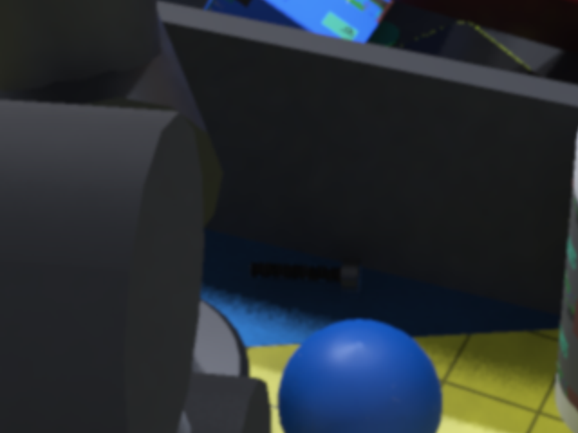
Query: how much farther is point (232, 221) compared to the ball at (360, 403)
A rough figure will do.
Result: 15 centimeters
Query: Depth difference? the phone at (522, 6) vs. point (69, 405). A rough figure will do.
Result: 51 centimeters
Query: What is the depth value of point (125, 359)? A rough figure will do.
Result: 31 centimeters
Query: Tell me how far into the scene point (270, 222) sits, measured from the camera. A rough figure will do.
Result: 83 centimeters
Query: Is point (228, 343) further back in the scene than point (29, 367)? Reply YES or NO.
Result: YES
